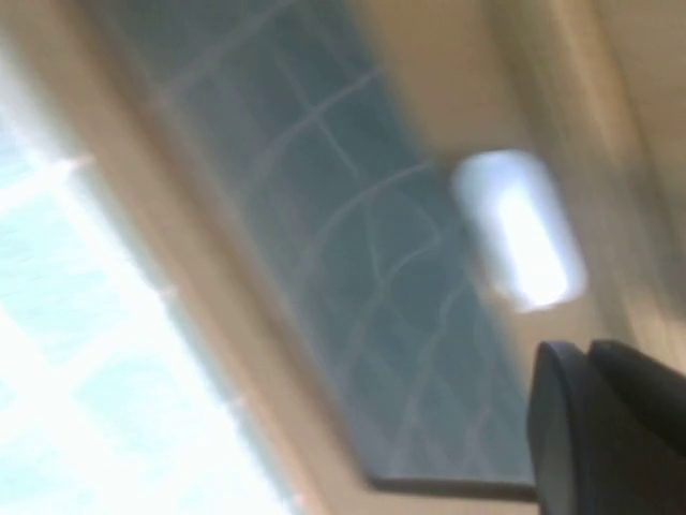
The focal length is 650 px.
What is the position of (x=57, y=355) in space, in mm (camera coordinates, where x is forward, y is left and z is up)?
(212, 90, -30)

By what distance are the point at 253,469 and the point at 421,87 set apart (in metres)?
0.19

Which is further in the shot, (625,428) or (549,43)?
(549,43)

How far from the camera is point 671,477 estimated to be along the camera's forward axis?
0.07m

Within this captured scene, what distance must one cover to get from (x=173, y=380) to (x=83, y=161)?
0.09 meters

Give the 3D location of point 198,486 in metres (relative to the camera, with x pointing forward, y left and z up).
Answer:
(0.253, 0.053, -0.086)

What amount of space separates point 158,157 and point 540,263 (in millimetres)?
124

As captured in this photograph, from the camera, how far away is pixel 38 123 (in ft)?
0.67

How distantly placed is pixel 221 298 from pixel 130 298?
36 mm

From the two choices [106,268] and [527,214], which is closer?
[527,214]

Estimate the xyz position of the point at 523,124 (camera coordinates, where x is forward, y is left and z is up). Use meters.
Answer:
(0.134, -0.039, 0.029)

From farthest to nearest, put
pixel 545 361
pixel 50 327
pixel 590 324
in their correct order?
pixel 50 327 → pixel 590 324 → pixel 545 361

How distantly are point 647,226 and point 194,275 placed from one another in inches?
5.54

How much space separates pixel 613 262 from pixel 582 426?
70mm

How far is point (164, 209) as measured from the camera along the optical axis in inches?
8.39

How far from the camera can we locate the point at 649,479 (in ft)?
0.22

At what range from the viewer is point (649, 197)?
0.13 m

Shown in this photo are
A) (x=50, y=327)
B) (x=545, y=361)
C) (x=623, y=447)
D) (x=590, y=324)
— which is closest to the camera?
(x=623, y=447)

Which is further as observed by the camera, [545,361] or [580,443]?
[545,361]

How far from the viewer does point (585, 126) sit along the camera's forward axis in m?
0.13

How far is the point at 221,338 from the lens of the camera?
0.23 m

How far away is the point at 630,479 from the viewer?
67 mm

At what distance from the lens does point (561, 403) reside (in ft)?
0.31
